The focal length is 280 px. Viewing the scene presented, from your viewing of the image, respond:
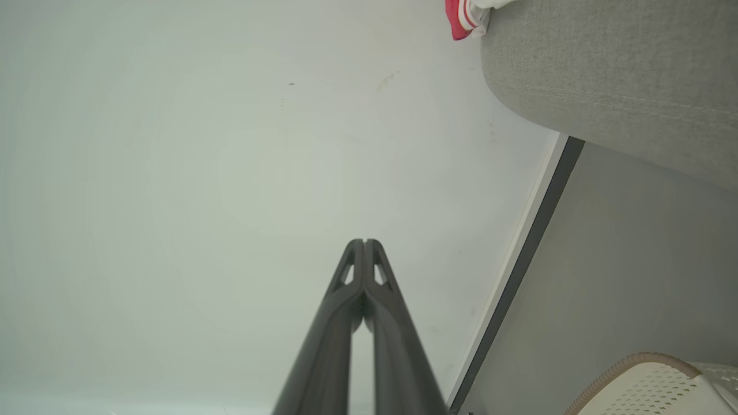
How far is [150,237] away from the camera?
622 millimetres

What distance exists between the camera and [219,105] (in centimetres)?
50.0

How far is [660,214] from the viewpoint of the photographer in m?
0.418

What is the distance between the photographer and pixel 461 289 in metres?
0.750

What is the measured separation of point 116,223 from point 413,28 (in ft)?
2.353

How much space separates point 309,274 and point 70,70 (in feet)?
1.927

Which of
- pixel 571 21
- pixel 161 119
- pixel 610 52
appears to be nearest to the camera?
pixel 610 52

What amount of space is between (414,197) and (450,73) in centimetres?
24.3

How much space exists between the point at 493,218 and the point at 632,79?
1.671ft

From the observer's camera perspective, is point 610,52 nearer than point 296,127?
Yes

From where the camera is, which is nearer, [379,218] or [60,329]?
[379,218]

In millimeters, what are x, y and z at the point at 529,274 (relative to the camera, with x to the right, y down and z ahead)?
(429, 115, 717)

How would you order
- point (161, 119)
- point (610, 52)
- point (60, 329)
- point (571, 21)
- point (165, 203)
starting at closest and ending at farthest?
point (610, 52) → point (571, 21) → point (161, 119) → point (165, 203) → point (60, 329)

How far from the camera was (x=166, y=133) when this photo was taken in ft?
1.696

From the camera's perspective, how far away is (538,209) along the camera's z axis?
2.062 ft

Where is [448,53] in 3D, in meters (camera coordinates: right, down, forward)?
(0.146, -0.306, 0.478)

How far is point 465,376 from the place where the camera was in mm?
930

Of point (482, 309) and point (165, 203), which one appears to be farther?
point (482, 309)

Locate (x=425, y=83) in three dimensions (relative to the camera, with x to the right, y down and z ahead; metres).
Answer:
(0.109, -0.264, 0.501)

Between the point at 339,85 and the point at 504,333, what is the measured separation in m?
0.781

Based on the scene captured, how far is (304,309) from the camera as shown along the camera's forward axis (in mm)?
756

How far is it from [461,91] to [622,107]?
373 millimetres

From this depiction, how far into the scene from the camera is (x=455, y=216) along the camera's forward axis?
2.095 ft
